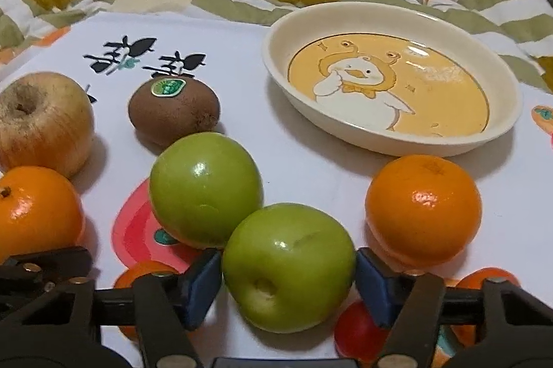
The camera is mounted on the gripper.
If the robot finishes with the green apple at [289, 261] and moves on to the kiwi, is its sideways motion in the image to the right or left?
left
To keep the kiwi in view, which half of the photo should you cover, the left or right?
right
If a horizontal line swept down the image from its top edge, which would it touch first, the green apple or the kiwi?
the kiwi
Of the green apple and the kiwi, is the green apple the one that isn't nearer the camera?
no
